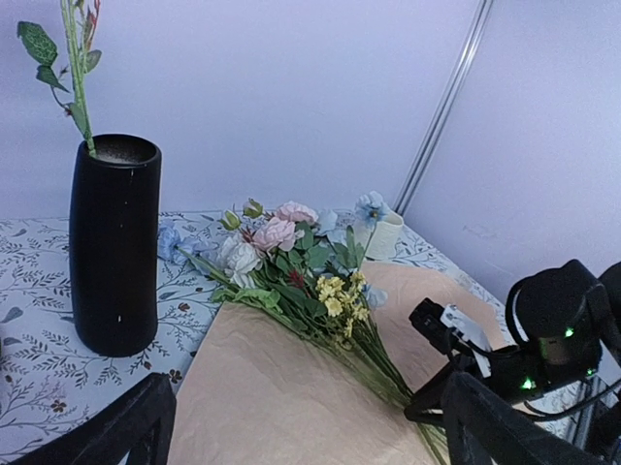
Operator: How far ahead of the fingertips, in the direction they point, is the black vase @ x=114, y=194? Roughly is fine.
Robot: 14cm
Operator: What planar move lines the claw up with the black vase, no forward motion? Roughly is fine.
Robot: 14cm to the left; 2cm up
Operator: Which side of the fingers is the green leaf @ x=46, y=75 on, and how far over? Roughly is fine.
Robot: 18cm to the left
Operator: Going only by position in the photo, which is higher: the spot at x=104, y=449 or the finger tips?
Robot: the finger tips
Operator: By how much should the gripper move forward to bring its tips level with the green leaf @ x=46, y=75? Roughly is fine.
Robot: 12cm
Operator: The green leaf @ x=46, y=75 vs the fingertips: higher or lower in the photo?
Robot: higher
